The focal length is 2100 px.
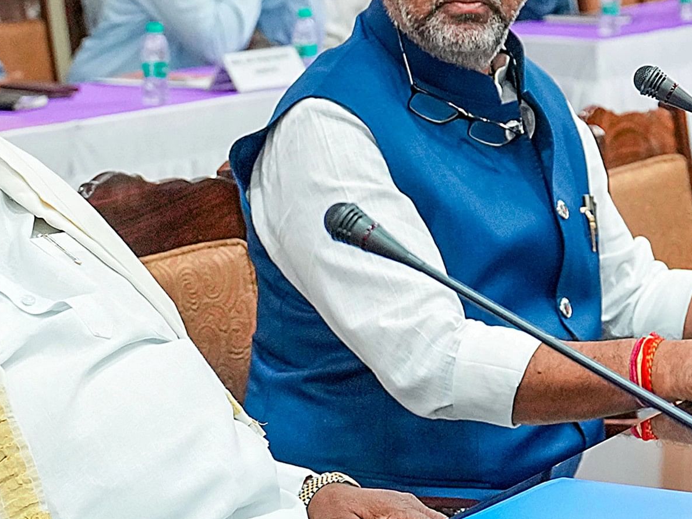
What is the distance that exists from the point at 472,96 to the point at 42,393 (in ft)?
1.86

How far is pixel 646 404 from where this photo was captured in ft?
4.14

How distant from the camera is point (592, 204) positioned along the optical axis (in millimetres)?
2117

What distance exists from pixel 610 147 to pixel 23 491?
1.33m

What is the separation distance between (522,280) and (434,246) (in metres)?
0.12

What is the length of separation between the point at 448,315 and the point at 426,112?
22 centimetres

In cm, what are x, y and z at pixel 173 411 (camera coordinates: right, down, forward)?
(-14, 12, 169)

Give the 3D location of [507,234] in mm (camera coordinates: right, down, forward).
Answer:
(149, -23, 1941)

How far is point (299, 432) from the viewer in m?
1.97

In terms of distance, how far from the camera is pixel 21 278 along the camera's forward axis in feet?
5.58

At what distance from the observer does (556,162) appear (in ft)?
6.62

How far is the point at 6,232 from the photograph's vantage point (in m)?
1.71

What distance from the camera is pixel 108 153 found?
384cm

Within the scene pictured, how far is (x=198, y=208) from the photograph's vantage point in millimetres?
2150

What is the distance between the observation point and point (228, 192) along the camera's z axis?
2178 millimetres

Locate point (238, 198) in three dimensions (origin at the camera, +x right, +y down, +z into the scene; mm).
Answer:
(-110, -63, 2191)

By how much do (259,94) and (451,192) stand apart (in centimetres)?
234

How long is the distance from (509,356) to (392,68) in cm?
31
